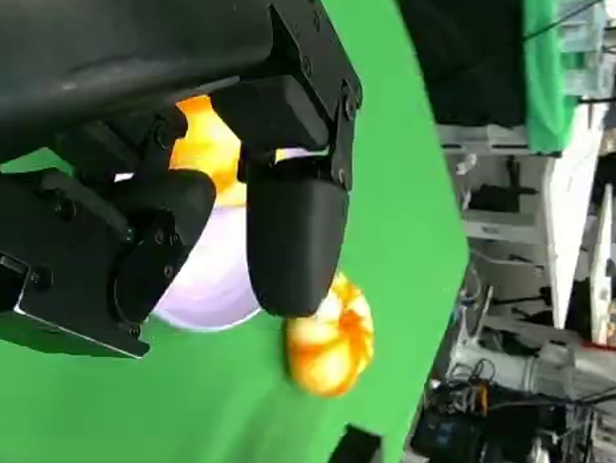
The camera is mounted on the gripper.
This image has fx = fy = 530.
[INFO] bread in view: yes
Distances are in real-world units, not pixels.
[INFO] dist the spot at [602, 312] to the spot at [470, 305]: 0.72 meters
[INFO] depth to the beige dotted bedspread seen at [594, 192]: not visible
